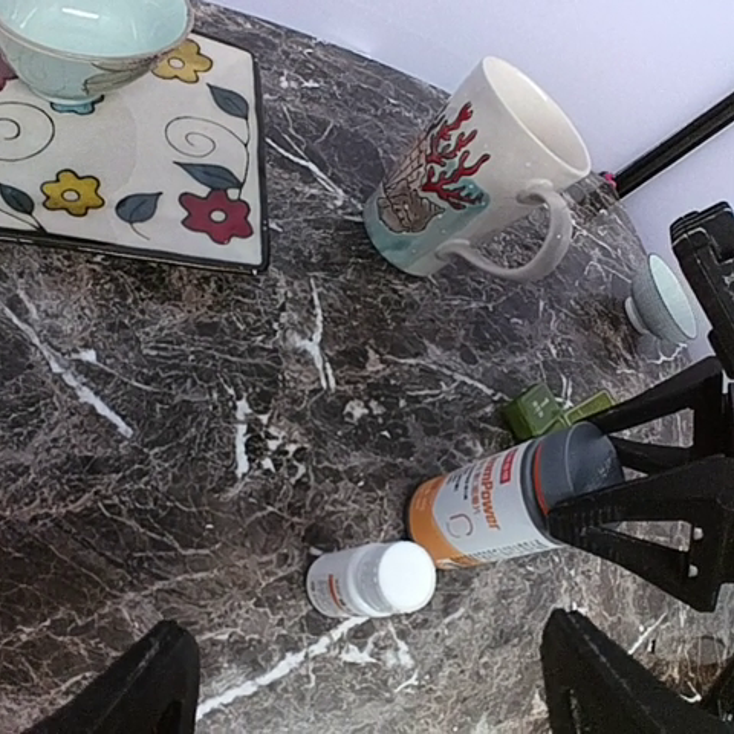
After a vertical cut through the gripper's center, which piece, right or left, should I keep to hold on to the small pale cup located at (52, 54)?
Left.
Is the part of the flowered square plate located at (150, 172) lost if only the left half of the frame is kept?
No.
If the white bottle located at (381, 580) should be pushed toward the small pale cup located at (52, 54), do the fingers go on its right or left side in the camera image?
Right.
